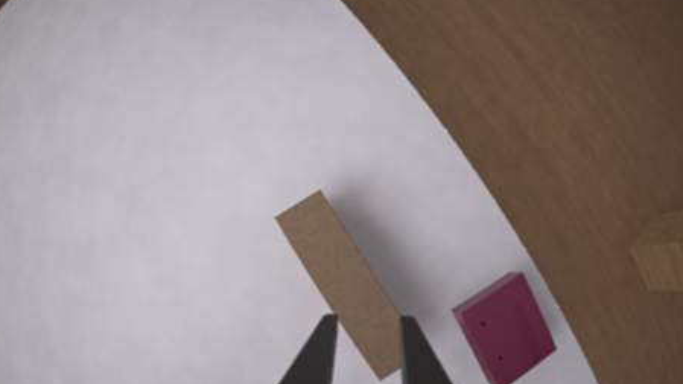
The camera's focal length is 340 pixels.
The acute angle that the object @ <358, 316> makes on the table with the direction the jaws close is 56°.
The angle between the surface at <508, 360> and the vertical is 89°.
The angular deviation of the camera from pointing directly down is 12°.
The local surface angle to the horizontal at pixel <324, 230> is 0°.
